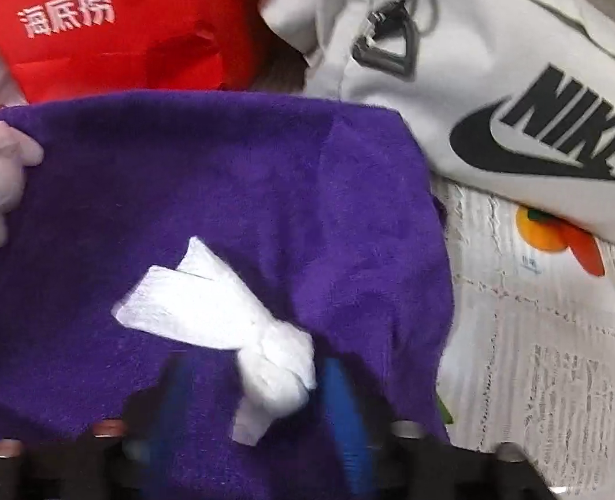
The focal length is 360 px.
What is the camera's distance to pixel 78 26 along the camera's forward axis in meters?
0.167

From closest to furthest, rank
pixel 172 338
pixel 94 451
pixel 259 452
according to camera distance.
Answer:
pixel 94 451, pixel 259 452, pixel 172 338

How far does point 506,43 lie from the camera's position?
12.8 cm

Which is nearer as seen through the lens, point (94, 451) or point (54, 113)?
point (94, 451)

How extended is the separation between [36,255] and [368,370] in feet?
0.597

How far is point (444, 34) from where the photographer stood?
140mm

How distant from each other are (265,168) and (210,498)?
15.9cm

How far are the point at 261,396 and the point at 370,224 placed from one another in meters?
0.079

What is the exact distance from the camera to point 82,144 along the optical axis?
19.6 cm

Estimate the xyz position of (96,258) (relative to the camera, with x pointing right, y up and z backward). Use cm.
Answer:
(-10.7, -0.3, -15.9)

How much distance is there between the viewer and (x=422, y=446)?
0.071 m

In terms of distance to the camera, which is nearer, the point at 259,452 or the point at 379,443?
the point at 379,443

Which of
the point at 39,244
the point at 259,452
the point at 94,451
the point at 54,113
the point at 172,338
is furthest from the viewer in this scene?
the point at 54,113

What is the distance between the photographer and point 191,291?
141 mm

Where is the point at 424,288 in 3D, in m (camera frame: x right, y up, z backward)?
(0.045, -0.014, -0.131)

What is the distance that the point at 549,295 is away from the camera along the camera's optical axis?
0.569 feet

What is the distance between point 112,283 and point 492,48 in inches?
8.47

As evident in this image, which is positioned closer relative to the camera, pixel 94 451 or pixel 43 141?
pixel 94 451

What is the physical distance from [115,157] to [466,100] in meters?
0.203

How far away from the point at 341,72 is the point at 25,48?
248 millimetres

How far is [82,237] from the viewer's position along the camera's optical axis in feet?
0.543

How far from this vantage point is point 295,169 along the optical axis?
7.25 inches

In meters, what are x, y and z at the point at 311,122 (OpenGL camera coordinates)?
(0.003, 0.066, -0.178)
